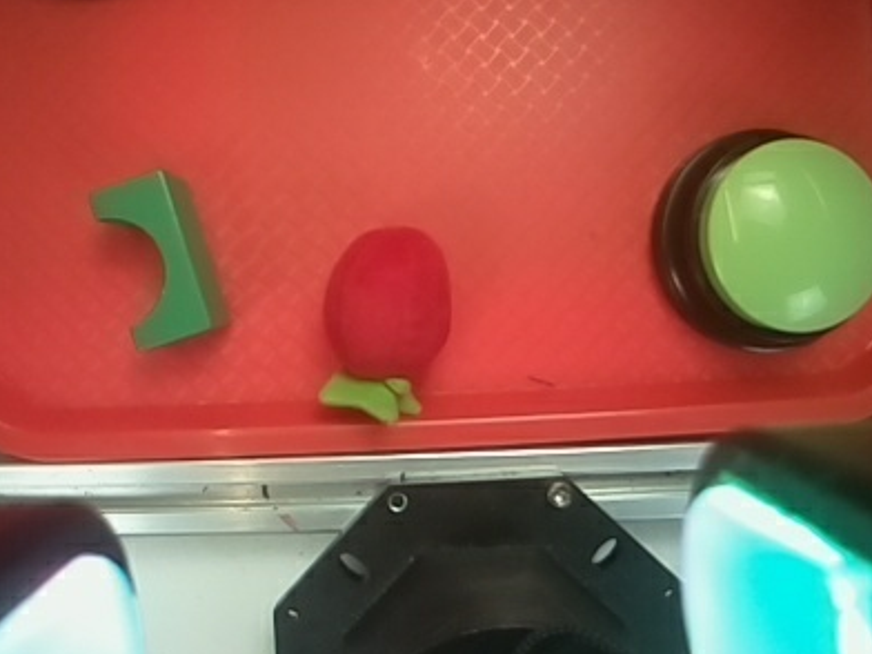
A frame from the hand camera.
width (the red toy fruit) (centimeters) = 4
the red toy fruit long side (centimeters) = 7
